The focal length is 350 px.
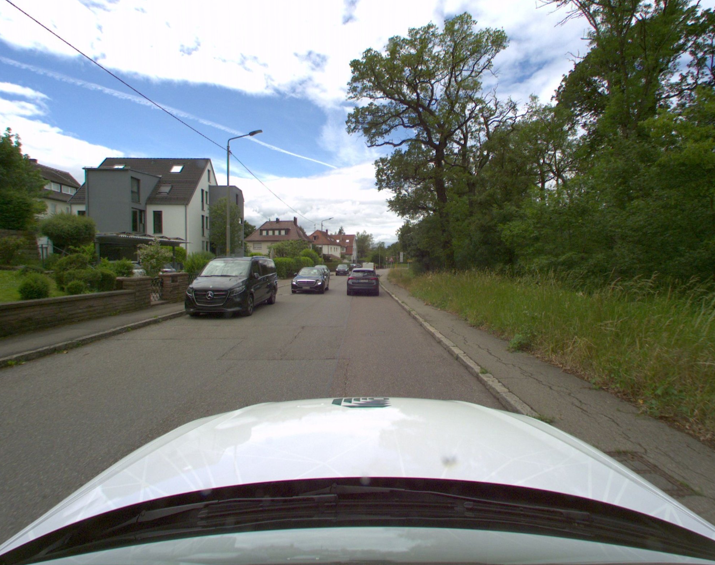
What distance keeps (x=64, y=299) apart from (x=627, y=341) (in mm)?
11024

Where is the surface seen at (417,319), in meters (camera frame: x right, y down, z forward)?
(1.72, 1.04, 10.16)

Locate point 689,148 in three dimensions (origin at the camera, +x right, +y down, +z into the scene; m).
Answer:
(6.69, -2.66, 6.95)

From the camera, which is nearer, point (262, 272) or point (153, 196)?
point (262, 272)

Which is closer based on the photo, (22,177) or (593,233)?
(593,233)

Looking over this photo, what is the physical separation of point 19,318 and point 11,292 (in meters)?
2.13

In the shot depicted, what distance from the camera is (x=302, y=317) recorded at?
1062 centimetres

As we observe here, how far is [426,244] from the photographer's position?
27.2 meters

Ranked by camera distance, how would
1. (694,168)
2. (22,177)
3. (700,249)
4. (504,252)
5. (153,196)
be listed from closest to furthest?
(700,249) → (694,168) → (22,177) → (504,252) → (153,196)

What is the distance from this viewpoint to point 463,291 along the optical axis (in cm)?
1046

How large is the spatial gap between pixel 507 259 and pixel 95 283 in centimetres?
1830

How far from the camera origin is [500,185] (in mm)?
17820

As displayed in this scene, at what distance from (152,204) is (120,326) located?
31.8 m

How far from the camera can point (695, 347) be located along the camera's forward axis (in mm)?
3728

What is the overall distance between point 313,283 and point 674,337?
1612cm

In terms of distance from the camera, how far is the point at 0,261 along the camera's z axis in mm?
11667

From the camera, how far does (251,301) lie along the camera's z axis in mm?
11182

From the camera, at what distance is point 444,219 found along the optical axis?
1065 inches

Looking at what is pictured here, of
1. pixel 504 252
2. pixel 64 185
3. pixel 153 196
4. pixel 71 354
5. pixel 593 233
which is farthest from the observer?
pixel 64 185

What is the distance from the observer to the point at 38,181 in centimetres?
1742

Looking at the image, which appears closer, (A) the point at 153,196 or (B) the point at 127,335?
(B) the point at 127,335

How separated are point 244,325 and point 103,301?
416cm

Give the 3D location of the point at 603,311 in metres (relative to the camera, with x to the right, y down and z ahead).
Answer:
(3.62, 0.41, 5.18)
